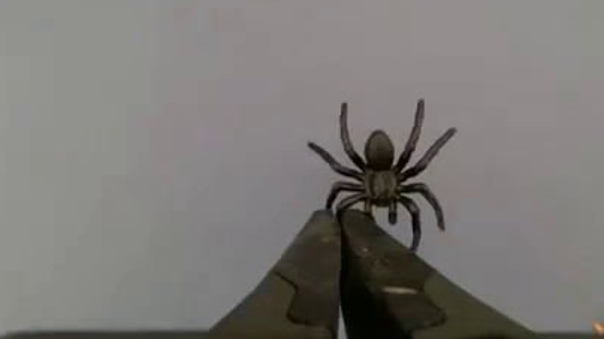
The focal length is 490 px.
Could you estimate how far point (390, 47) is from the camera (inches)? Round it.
5
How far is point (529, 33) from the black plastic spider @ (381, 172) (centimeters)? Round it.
6
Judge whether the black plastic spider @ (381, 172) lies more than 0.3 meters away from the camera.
no
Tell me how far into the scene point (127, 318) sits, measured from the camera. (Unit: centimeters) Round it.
14
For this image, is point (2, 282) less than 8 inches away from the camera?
yes
